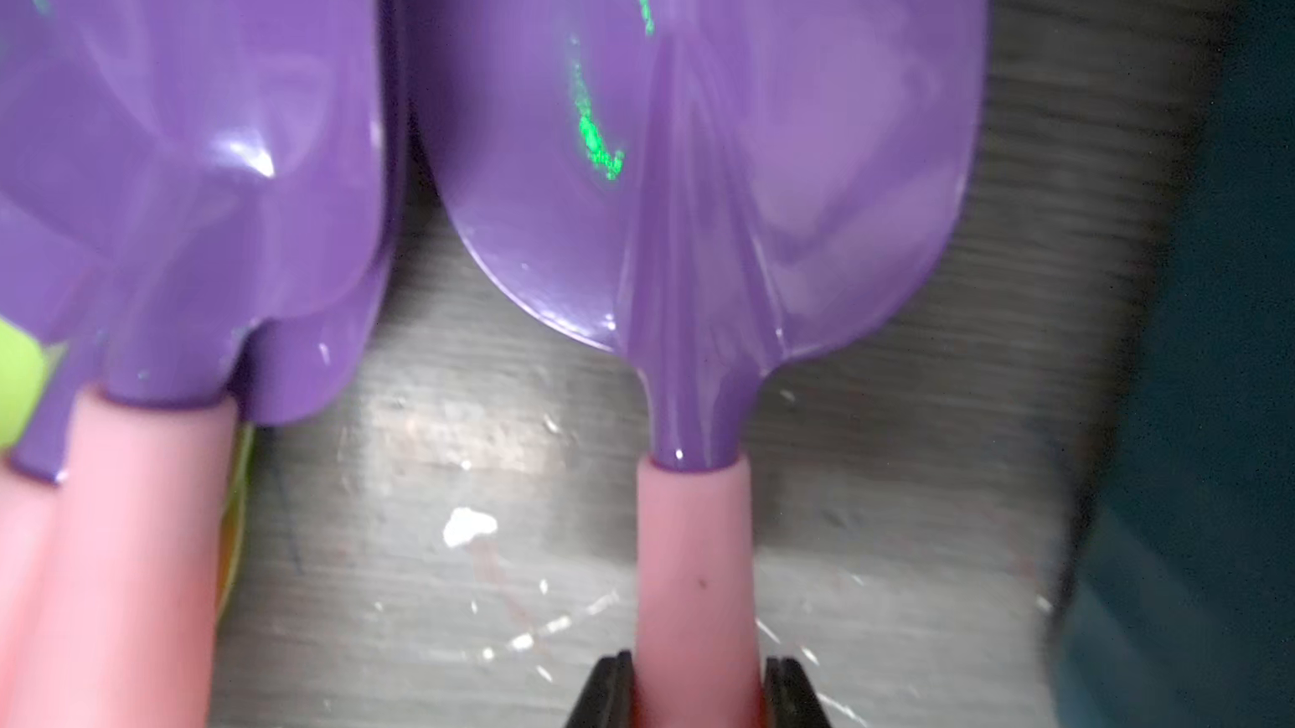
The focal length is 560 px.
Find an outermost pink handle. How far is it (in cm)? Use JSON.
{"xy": [698, 668], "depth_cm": 7.9}
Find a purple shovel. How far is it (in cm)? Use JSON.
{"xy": [698, 40], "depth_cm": 7.1}
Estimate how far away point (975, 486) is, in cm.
11.3
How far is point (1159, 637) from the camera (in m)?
0.087
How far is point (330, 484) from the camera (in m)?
0.107
